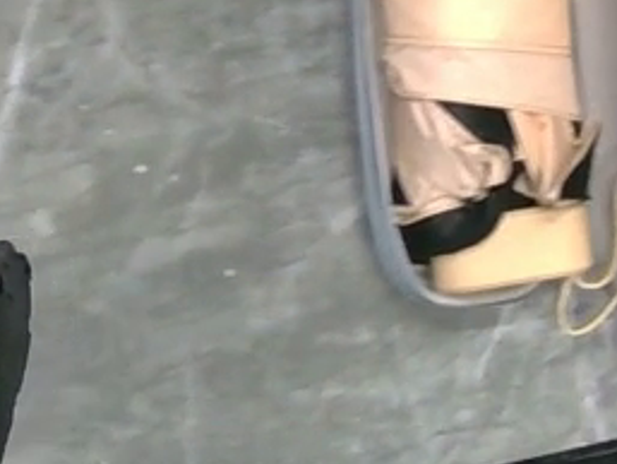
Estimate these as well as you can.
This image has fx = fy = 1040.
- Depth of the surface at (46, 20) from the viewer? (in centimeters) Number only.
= 32.5
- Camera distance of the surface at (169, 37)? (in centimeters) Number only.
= 33.6
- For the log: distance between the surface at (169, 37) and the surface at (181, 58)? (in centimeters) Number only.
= 0.8
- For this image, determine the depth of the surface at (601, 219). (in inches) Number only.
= 13.1
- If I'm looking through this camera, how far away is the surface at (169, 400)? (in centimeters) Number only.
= 33.9
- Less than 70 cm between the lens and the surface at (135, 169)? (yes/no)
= Yes
